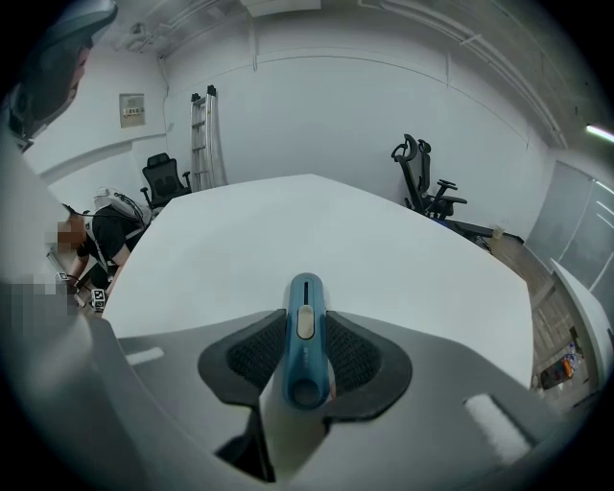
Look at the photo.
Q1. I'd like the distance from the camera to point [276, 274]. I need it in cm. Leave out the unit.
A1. 15.8

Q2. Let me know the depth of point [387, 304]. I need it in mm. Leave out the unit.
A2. 124

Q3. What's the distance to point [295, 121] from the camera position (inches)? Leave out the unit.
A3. 61.0

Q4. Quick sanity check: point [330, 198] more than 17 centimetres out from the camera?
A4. Yes.

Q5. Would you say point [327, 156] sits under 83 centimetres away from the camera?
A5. No.

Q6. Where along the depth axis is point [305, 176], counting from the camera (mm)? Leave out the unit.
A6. 594

